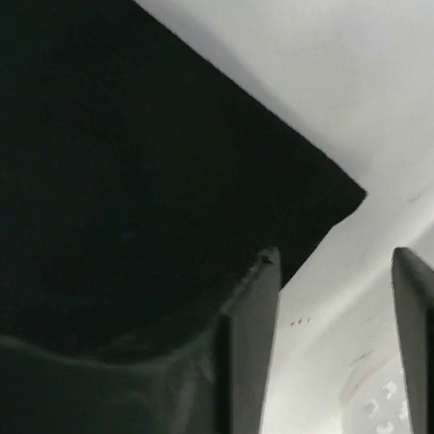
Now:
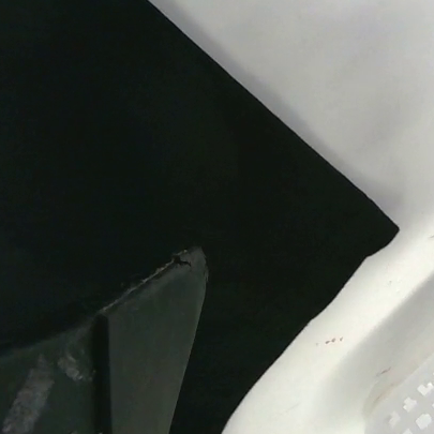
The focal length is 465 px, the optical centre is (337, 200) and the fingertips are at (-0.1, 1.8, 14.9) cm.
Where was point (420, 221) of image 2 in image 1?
[395, 184]
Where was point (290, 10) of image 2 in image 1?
out of view
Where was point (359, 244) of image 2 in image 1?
[324, 215]
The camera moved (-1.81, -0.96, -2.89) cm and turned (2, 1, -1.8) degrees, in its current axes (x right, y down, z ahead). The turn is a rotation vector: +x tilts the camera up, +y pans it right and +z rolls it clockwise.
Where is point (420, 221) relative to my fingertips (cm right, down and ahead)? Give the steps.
Match in image 1: (395, 184)
Lens distortion: small
Corrected for the turn = (395, 184) rotated by (-2, -1, 1.8) degrees = (387, 202)
Shift in x = 387 - 420 = -33 px
Pixels from centre = 387 - 337 = 50 px
Depth = (focal length * move right - pixels from centre * move ahead) / shift = (465 * (-1.81) - 50 * (-2.89)) / (-33) = (-841.65 - (-144.5)) / (-33) = -697.15 / (-33) = 21.1 cm
Right of the camera = (x - centre x) * depth / focal length = (420 - 337) * 21.1 / 465 = 3.8 cm
Down from the camera = (y - centre y) * depth / focal length = (221 - 200) * 21.1 / 465 = 1.0 cm
Offset = (right, down, depth) - fingertips = (3.8, 1.0, 21.1) - (-0.1, 1.8, 14.9) = (3.9, -0.8, 6.2) cm
Between the fingers? no
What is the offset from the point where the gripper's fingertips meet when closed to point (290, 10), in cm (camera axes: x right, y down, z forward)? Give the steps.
Match in image 1: out of view, so can't triangulate
Depth by eye ~ 15.3 cm
Right of the camera = (x - centre x) * depth / focal length = (290 - 337) * 15.3 / 465 = -1.5 cm
Down from the camera = (y - centre y) * depth / focal length = (10 - 200) * 15.3 / 465 = -6.3 cm
Offset = (right, down, depth) - fingertips = (-1.5, -6.3, 15.3) - (-0.1, 1.8, 14.9) = (-1.4, -8.1, 0.4) cm
Between the fingers? no
